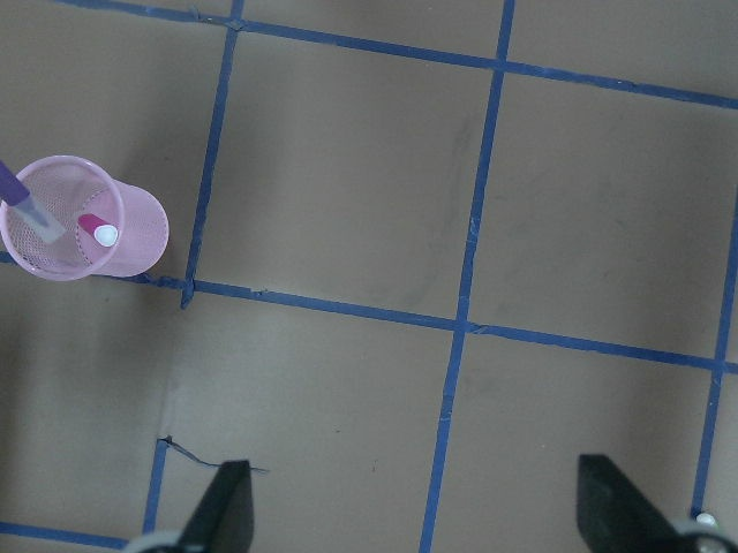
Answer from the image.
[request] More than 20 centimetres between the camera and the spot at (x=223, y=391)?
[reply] yes
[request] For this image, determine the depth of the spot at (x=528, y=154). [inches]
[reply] ~19.1 inches
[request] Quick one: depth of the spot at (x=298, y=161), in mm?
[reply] ~482 millimetres
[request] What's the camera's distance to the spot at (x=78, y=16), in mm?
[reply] ~481 millimetres
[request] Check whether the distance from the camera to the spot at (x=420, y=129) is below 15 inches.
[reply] no
